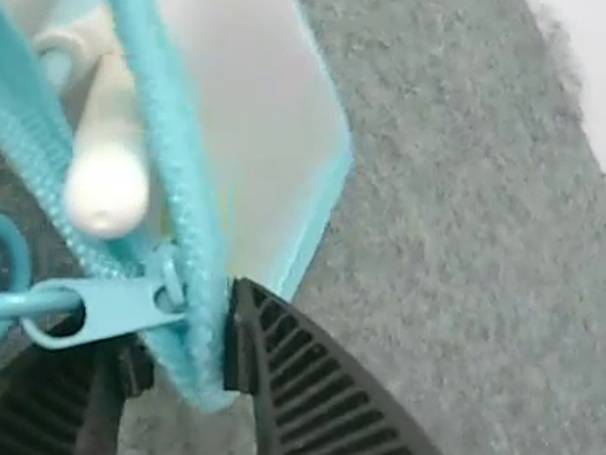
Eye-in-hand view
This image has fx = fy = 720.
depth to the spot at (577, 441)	35.8cm
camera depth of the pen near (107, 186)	9.2cm
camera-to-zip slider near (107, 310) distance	10.1cm
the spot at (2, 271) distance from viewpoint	20.3cm
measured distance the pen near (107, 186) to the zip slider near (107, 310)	1.9cm
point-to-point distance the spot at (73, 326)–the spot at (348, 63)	24.0cm
